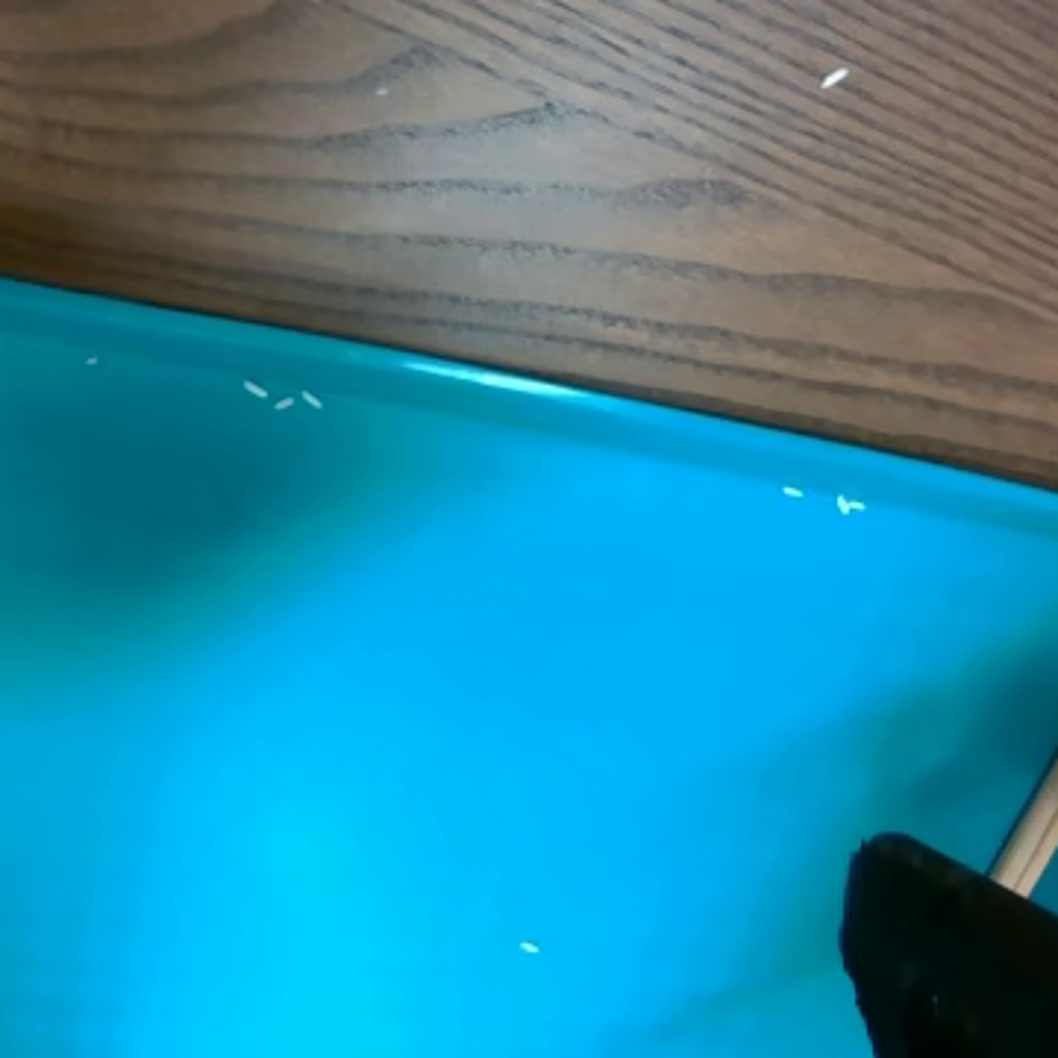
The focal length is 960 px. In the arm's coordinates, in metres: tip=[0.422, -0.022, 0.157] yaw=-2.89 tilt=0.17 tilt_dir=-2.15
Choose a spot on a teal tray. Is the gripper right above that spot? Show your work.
Teal tray: pixel (401, 703)
Spot straight below the gripper: (313, 452)
Gap right in the image ~ 0.024 m
Gap up in the image ~ -0.074 m
Image right, in the arm's axes = (cos(yaw), sin(yaw)) = (cos(-2.89), sin(-2.89)) = (-0.969, -0.249)
Image up, in the arm's axes = (-sin(yaw), cos(yaw)) = (0.249, -0.969)
Move = gap right * image right + gap up * image up = 0.024 * (-0.969, -0.249) + (-0.074) * (0.249, -0.969) = (-0.042, 0.066) m
Target = tip + move = (0.422, -0.022) + (-0.042, 0.066) = (0.380, 0.044) m
Distance to move = sqrt((-0.042)**2 + 0.066**2) = 0.078 m
Lined up (within 0.02 m)? 0.078 >= 0.02, so no
